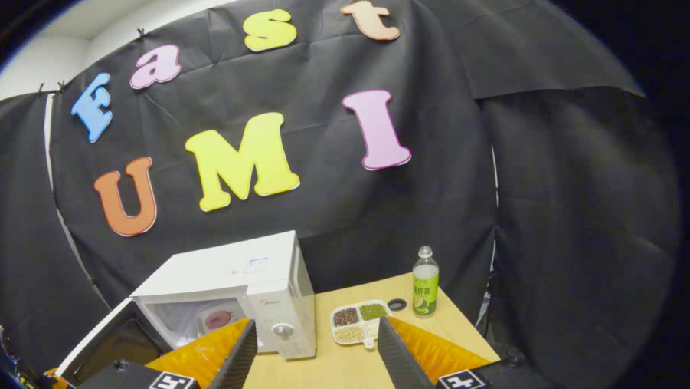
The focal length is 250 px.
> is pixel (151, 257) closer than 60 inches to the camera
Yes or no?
Yes.
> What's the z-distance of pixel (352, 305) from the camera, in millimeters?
626
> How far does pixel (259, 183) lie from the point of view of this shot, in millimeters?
801
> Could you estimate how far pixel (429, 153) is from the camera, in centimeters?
84.8
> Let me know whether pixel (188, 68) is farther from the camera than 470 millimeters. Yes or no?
Yes.
